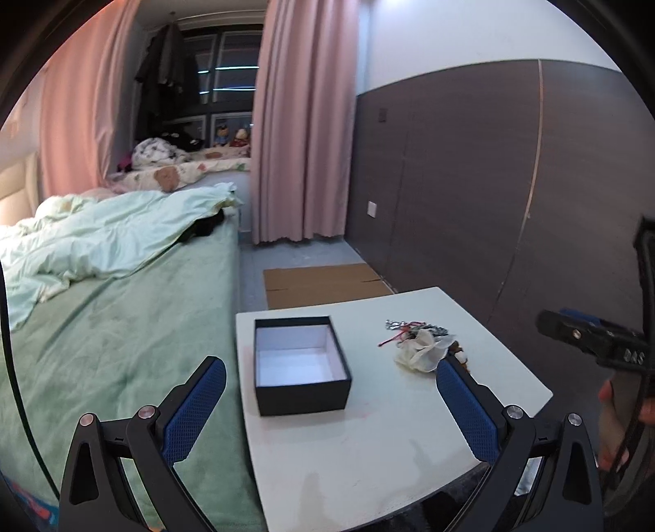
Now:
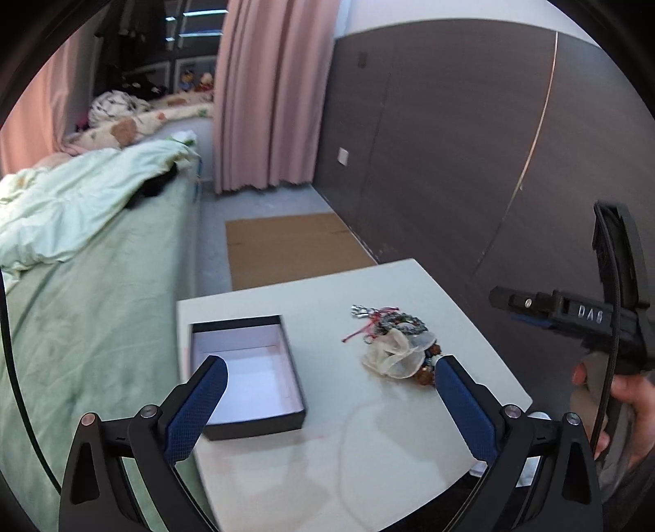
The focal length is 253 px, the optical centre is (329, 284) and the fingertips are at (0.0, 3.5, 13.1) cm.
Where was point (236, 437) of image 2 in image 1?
[285, 413]
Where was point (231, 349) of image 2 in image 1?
[286, 348]
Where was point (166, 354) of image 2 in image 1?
[224, 350]
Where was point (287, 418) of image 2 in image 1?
[336, 385]
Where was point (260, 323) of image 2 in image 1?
[313, 323]
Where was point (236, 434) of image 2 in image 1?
[285, 410]
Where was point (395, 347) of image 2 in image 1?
[422, 345]
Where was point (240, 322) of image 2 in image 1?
[296, 320]
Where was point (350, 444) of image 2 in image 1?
[387, 423]
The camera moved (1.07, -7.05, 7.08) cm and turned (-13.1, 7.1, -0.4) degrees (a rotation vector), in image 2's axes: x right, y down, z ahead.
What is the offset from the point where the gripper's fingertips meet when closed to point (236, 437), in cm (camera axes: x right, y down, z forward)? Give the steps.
Match in image 1: (285, 413)
Lens distortion: too large to triangulate
Estimated depth ≈ 21.0 cm
Right of the camera ≈ -9.4 cm
Down from the camera ≈ 15.6 cm
Offset = (right, down, depth) - fingertips = (-9.4, 15.6, 21.0) - (0.0, 3.5, 13.1) = (-9.4, 12.1, 7.9) cm
If I closed now, would that point be between the fingertips? no
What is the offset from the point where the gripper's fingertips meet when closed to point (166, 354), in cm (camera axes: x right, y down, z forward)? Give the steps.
Match in image 1: (224, 350)
Lens distortion: too large to triangulate
Estimated depth ≈ 27.3 cm
Right of the camera ≈ -21.5 cm
Down from the camera ≈ 9.3 cm
Offset = (right, down, depth) - fingertips = (-21.5, 9.3, 27.3) - (0.0, 3.5, 13.1) = (-21.5, 5.8, 14.2) cm
If I closed now, would that point be between the fingertips? no
